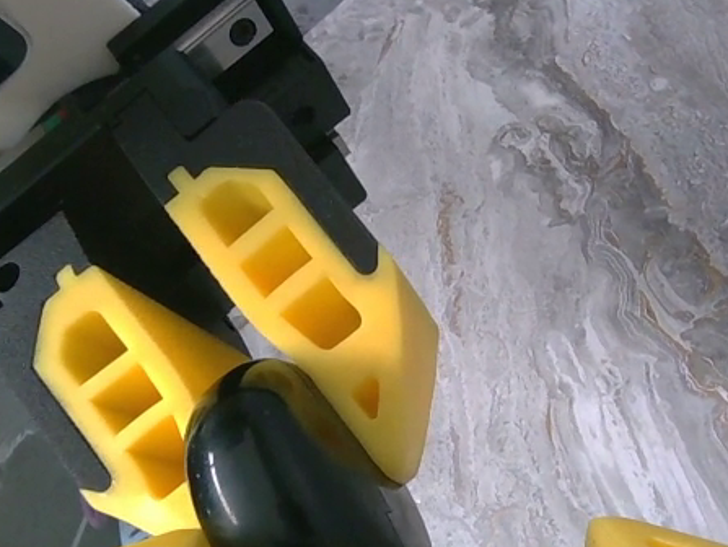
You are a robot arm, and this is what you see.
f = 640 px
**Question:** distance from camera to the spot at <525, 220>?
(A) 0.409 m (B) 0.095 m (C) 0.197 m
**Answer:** (A) 0.409 m

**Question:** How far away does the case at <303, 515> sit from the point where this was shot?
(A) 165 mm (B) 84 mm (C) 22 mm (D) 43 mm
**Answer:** (B) 84 mm

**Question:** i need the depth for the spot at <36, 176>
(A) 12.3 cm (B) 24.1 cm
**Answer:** (A) 12.3 cm

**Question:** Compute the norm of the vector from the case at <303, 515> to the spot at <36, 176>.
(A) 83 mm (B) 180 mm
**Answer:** (A) 83 mm

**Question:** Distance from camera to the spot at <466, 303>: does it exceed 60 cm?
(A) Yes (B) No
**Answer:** (B) No

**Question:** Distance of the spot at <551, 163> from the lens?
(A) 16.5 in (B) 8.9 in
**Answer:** (A) 16.5 in

